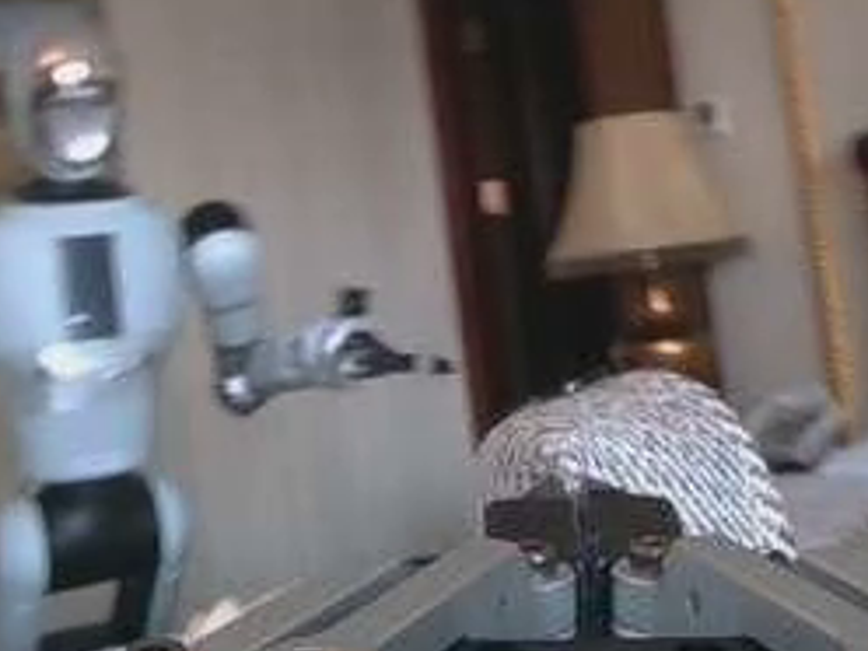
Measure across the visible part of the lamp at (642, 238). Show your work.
True size: about 34.6 cm
Edges: (562, 226), (725, 251)
Size in the image = sqrt((725 - 562)^2 + (251 - 226)^2) = 165 px
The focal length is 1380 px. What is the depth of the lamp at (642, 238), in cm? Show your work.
Depth = focal length * true size / size in the image = 1380 * 34.6 / 165 = 289.4 cm
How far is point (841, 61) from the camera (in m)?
2.765
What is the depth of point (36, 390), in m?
1.834
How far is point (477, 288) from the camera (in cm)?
411.0
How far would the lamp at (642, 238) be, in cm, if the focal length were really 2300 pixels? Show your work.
Depth = focal length * true size / size in the image = 2300 * 34.6 / 165 = 482.3 cm
